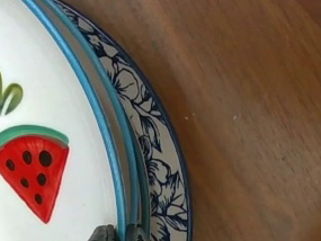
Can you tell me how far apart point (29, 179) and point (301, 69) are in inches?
4.94

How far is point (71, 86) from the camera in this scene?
15.3 cm

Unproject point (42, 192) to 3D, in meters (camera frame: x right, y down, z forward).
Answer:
(-0.044, 0.027, 0.161)

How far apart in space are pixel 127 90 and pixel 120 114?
0.026 m

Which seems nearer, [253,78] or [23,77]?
[23,77]

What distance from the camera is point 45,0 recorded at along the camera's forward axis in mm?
159

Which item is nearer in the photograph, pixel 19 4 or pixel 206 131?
pixel 19 4

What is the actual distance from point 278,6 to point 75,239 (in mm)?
131

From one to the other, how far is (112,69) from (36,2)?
0.049 m

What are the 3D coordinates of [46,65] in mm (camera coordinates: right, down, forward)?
(-40, -19, 155)

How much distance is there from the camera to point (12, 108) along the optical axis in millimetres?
161

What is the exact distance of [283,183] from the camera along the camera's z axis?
20.7 cm

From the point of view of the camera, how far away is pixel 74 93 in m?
0.153

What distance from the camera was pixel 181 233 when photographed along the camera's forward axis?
0.618 feet

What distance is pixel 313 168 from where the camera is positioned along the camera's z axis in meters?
0.206

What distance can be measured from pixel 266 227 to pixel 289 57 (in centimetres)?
7.7

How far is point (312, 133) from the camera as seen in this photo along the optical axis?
0.672 feet

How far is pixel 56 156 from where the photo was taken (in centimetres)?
15.8

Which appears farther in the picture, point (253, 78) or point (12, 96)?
point (253, 78)

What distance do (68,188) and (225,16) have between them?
104mm

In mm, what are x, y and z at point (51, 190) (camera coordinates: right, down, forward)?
(-40, 26, 160)
